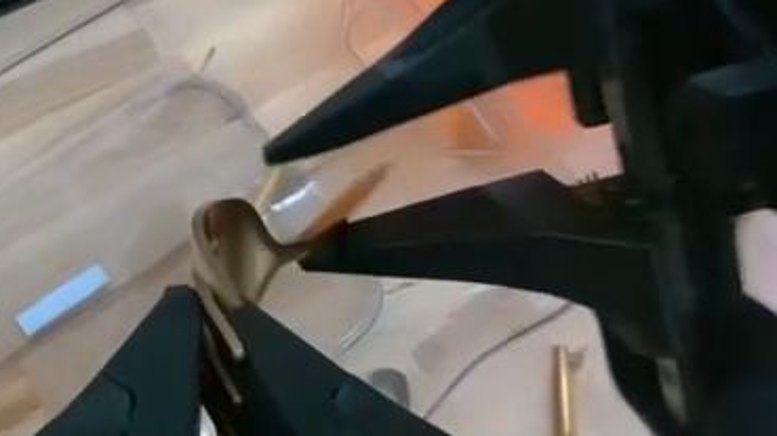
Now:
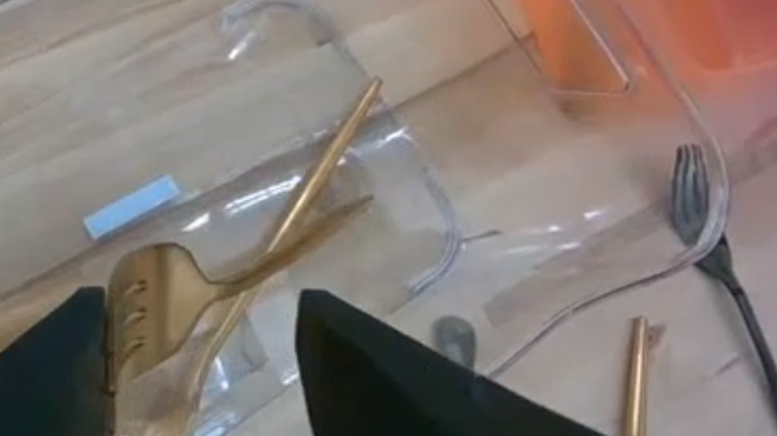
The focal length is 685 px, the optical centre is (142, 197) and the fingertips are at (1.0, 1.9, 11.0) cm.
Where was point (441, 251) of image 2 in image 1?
[366, 305]
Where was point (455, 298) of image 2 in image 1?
[385, 348]
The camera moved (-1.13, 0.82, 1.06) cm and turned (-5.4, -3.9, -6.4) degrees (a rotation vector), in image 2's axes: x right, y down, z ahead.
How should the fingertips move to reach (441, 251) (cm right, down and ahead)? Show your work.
In image 1: (366, 305)
Lens distortion: small
With the camera's turn undone = (366, 305) rotated by (5.4, 3.9, 6.4) degrees = (406, 269)
Parallax in x = 406 - 441 = -35 px
Pixels from centre = 406 - 142 = 264 px
Depth = (focal length * move right - pixels from centre * move ahead) / parallax = (685 * (-1.13) - 264 * 1.06) / (-35) = (-774.05 - 279.84) / (-35) = -1053.89 / (-35) = 30.1 cm
Right of the camera = (x - centre x) * depth / focal length = (441 - 142) * 30.1 / 685 = 13.1 cm
Down from the camera = (y - centre y) * depth / focal length = (251 - 197) * 30.1 / 685 = 2.4 cm
Offset = (right, down, depth) - fingertips = (13.1, 2.4, 30.1) - (1.0, 1.9, 11.0) = (12.1, 0.5, 19.1) cm
Between the fingers? no
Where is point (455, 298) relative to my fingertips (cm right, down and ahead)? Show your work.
In image 1: (385, 348)
Lens distortion: small
With the camera's turn undone = (385, 348) rotated by (5.4, 3.9, 6.4) degrees = (419, 313)
Parallax in x = 419 - 455 = -36 px
Pixels from centre = 419 - 142 = 277 px
Depth = (focal length * move right - pixels from centre * move ahead) / parallax = (685 * (-1.13) - 277 * 1.06) / (-36) = (-774.05 - 293.62) / (-36) = -1067.67 / (-36) = 29.7 cm
Right of the camera = (x - centre x) * depth / focal length = (455 - 142) * 29.7 / 685 = 13.6 cm
Down from the camera = (y - centre y) * depth / focal length = (298 - 197) * 29.7 / 685 = 4.4 cm
Offset = (right, down, depth) - fingertips = (13.6, 4.4, 29.7) - (1.0, 1.9, 11.0) = (12.6, 2.5, 18.7) cm
Between the fingers? no
